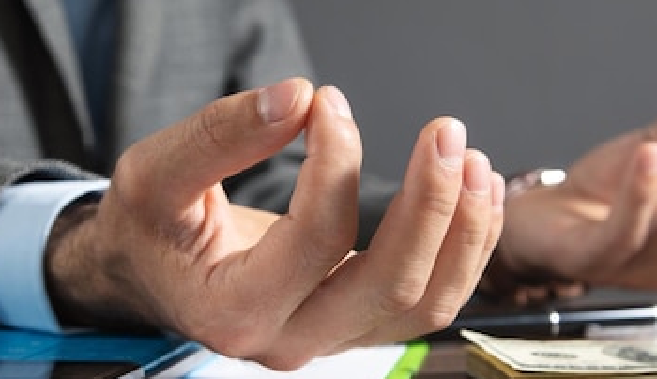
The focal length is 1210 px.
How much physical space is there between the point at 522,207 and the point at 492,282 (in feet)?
0.22

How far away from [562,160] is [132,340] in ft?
4.04

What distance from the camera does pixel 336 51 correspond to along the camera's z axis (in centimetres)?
183

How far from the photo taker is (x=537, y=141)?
179cm

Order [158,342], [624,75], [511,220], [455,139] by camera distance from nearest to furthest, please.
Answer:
[455,139] < [158,342] < [511,220] < [624,75]

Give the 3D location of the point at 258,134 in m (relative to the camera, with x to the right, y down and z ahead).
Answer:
(-0.03, -0.02, 0.47)

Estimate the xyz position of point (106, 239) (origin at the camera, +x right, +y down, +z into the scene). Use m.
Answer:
(-0.11, 0.02, 0.60)

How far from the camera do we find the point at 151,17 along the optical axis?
4.08 feet

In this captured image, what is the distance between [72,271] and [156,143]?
0.64 feet

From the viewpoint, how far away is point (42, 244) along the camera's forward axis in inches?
27.5

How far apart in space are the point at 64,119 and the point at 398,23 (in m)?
0.73

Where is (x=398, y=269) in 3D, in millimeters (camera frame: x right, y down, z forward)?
(28, 32, 489)

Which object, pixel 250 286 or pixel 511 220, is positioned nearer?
pixel 250 286

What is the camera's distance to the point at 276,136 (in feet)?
1.55

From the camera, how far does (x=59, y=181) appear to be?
2.52ft

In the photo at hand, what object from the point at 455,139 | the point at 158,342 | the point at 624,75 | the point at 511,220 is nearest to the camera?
the point at 455,139

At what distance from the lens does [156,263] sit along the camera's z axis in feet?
1.82

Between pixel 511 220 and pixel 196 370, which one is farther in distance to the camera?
pixel 511 220

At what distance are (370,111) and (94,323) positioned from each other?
1.14 meters

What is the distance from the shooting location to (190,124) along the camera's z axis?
487 millimetres

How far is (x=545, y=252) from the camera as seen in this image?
38.6 inches

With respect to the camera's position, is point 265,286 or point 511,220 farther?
point 511,220

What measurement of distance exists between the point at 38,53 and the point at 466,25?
798 millimetres
